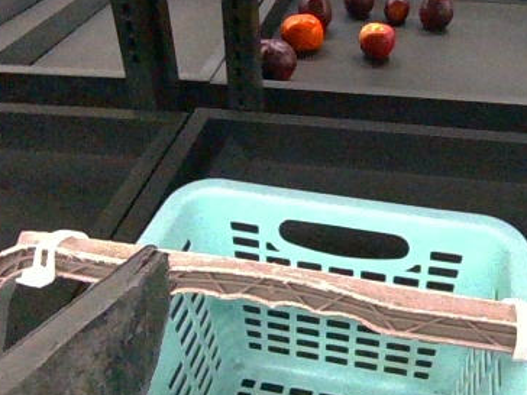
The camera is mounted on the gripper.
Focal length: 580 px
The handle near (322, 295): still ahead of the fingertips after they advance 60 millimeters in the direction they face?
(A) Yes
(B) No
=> (A)
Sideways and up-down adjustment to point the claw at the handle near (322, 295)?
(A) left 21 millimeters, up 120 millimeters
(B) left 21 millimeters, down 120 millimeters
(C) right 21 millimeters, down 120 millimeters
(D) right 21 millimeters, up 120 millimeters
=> (B)
